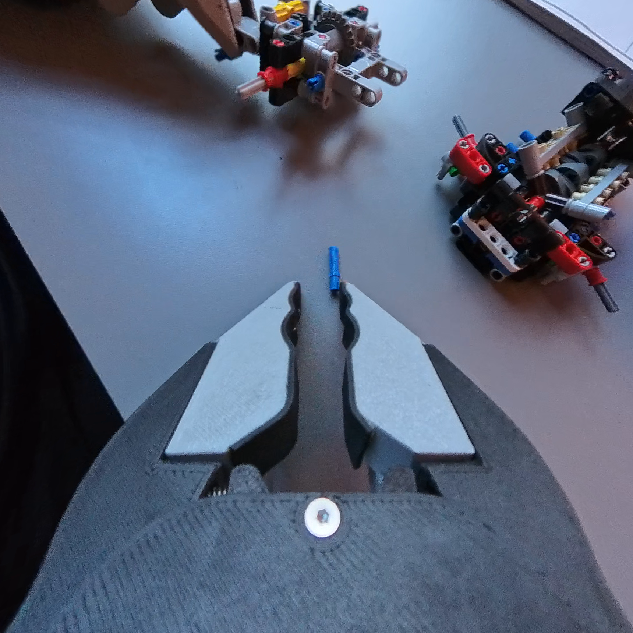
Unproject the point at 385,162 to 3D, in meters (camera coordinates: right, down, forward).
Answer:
(0.041, -0.092, 0.173)

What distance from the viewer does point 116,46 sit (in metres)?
0.18

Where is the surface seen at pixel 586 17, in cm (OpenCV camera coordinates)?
(18.7, -20.7, 19.9)

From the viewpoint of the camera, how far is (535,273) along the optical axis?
15.7 centimetres

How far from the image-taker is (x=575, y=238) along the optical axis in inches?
5.57

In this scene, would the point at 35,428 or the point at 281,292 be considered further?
the point at 35,428

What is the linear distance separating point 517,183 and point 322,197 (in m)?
0.10

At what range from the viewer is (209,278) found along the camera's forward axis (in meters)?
0.15

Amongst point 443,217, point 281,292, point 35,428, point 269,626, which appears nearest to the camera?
point 269,626

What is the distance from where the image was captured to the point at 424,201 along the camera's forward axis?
170mm

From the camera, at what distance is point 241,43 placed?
151 millimetres

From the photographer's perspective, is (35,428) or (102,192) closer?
(102,192)

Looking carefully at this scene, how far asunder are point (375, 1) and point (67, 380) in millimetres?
345

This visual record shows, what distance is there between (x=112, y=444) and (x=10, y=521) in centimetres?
23.7

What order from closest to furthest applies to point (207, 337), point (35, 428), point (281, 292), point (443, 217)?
point (281, 292)
point (207, 337)
point (443, 217)
point (35, 428)

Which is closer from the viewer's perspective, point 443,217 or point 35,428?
point 443,217

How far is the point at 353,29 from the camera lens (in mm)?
151

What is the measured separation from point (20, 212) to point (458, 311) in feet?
0.76

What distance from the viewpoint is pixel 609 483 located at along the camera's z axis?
0.14 metres

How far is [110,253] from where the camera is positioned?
0.499 ft

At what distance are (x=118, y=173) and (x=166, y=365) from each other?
4.28 inches

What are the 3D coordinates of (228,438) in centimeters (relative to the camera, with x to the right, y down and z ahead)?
(-2.0, 2.7, 6.7)

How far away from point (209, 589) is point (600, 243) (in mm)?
196
